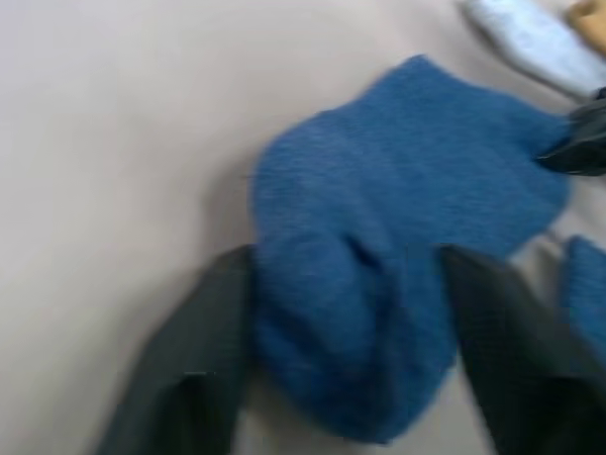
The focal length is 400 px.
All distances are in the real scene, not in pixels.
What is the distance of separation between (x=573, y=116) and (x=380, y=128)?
107 millimetres

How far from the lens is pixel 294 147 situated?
0.111 m

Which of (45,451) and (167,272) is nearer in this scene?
(45,451)

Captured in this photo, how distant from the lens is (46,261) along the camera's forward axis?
83mm

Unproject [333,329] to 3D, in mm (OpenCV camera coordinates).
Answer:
(7, 22, 84)

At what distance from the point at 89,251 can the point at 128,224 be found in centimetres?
1.0

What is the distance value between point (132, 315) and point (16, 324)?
0.020 m

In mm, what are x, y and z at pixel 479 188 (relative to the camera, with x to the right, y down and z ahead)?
(69, -15, 153)

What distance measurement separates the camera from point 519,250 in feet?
0.488

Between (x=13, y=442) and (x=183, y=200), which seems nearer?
(x=13, y=442)

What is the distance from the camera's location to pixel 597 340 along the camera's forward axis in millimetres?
134

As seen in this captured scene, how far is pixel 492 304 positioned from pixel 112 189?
0.285 feet

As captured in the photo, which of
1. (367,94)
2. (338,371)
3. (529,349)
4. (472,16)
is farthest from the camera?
(472,16)

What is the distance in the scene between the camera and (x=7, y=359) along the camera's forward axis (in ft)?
0.237

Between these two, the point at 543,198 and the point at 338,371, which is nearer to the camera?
the point at 338,371

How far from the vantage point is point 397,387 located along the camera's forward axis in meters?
0.088

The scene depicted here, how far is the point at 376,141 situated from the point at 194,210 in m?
0.071

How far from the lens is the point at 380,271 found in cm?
9.8

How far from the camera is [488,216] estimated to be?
0.146m

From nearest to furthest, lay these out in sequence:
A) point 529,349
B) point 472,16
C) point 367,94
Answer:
point 529,349
point 367,94
point 472,16

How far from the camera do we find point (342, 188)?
0.104 meters

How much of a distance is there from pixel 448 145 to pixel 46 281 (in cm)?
14.2

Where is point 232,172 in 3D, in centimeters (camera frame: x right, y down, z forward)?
(-1.8, -1.5, 10.6)
